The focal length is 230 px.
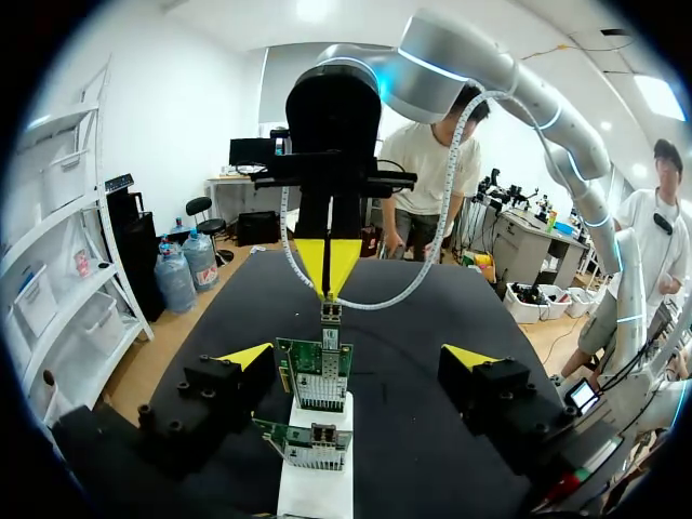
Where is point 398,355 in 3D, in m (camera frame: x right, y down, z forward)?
(0.069, 0.149, 0.350)

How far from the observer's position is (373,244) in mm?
2348

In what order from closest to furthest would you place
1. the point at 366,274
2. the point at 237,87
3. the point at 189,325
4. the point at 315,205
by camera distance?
the point at 315,205
the point at 366,274
the point at 189,325
the point at 237,87

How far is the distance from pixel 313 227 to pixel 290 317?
0.973ft

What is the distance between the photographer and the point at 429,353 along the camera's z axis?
356mm

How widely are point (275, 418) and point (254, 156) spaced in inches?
113.35

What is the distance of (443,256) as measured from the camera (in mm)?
2536

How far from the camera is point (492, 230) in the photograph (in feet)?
6.265

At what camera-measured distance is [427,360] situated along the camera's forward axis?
0.341 metres

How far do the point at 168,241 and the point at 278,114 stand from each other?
2133 mm

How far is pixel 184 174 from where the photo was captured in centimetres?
166.8

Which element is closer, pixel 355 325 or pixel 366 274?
pixel 355 325

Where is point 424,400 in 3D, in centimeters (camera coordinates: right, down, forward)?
(9.7, 19.4, 27.3)

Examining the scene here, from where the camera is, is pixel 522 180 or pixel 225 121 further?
pixel 522 180

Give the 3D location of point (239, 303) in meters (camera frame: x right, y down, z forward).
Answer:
(-0.238, 0.079, 0.417)

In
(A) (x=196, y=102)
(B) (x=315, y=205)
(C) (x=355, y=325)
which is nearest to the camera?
(B) (x=315, y=205)

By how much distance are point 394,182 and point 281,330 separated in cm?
31.3

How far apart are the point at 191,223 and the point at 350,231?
2546 mm

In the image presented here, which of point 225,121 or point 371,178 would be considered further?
point 225,121

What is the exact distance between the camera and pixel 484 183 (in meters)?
2.011

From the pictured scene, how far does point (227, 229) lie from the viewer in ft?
8.472

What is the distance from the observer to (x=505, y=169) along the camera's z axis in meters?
2.404

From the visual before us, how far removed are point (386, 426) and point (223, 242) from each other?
8.948 ft
